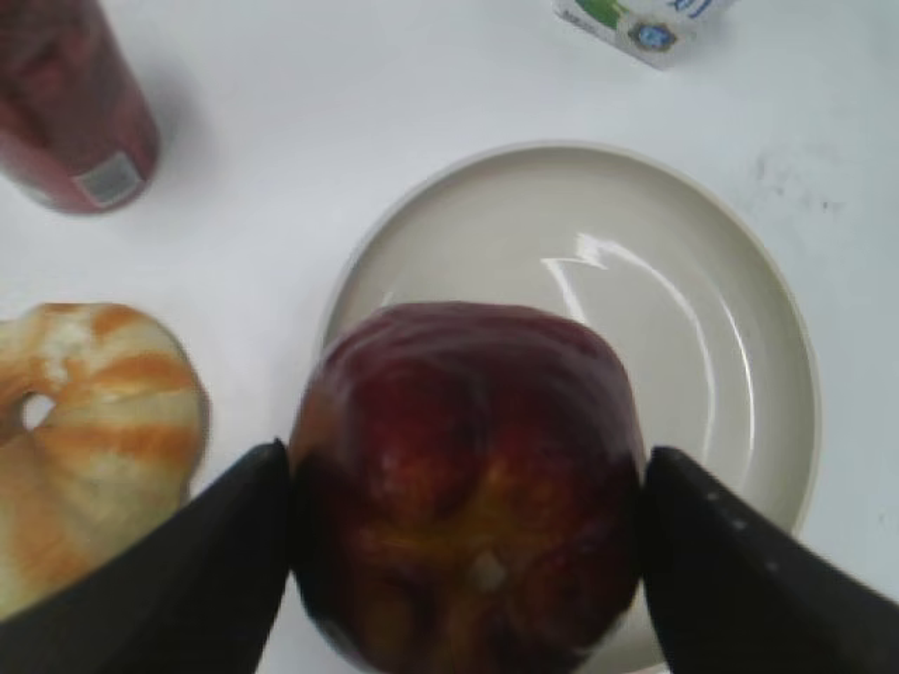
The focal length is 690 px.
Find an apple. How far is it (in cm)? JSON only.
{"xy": [465, 464], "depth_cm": 9.3}
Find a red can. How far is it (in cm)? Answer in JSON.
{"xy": [63, 106], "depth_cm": 19.6}
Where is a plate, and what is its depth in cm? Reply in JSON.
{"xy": [674, 323], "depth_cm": 30.0}
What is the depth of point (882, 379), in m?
0.32
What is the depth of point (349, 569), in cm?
9.7
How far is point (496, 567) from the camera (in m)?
0.09
